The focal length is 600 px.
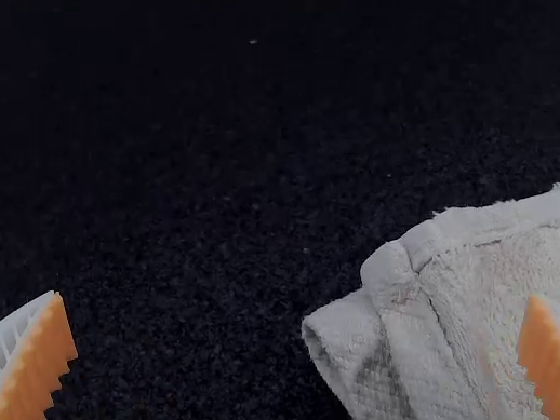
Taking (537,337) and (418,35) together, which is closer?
(537,337)

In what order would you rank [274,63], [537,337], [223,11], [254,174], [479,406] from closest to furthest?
[537,337], [479,406], [254,174], [274,63], [223,11]

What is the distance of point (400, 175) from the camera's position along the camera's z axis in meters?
0.20

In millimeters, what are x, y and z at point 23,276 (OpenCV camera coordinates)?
(-87, 22, 181)

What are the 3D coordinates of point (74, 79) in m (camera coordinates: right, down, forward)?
(-0.088, -0.056, 0.235)

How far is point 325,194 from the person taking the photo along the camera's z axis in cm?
19.2

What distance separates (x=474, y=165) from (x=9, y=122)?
184 millimetres

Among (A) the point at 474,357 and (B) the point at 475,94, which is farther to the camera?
(B) the point at 475,94

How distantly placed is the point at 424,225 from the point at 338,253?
0.120ft

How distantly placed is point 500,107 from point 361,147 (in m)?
0.06

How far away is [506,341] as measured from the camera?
0.14 metres

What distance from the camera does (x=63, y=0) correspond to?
27.3 cm

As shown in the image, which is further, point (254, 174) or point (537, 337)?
point (254, 174)

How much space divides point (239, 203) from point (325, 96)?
56 millimetres

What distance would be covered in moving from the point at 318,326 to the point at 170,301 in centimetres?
5.4

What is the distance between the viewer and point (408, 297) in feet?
0.46

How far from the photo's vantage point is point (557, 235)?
0.509ft

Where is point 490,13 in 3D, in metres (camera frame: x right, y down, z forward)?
(0.095, -0.090, 0.244)

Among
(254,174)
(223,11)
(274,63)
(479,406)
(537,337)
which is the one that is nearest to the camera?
(537,337)

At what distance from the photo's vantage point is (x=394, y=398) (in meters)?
0.13

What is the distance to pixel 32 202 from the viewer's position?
199mm

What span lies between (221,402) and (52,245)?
8.0 centimetres

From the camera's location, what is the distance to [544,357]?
9.9cm
